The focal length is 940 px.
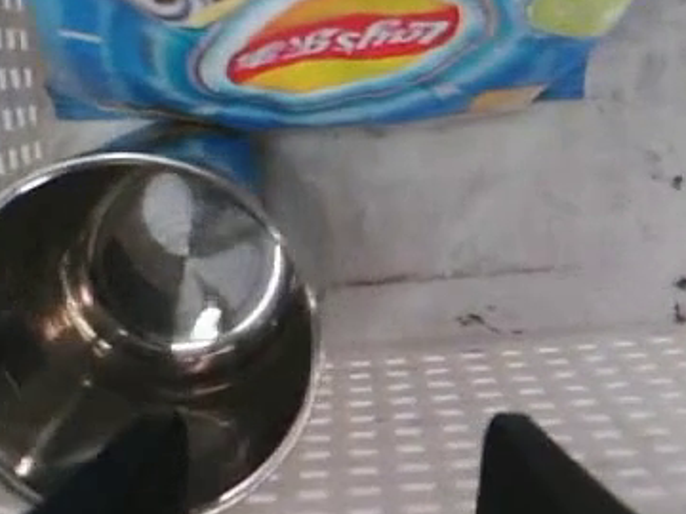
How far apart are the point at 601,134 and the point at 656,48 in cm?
2.4

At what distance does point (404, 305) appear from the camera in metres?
0.246

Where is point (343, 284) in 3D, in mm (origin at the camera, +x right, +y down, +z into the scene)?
(0, 7, 245)

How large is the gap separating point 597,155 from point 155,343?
0.393 ft

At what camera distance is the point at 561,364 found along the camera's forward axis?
0.788 feet

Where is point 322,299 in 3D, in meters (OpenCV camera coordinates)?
(-0.005, 0.011, 0.246)

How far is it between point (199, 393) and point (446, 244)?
0.075 meters

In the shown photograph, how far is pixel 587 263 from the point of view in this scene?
0.243 metres

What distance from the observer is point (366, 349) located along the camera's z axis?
24.9 centimetres

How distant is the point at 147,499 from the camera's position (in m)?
0.094

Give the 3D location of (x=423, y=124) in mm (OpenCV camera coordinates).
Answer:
(20, -33, 235)

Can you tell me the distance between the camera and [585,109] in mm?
235

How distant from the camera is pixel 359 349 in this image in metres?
0.249

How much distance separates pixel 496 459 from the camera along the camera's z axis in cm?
10.8

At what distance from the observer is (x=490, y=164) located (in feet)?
0.781

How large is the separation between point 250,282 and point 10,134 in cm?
6.6
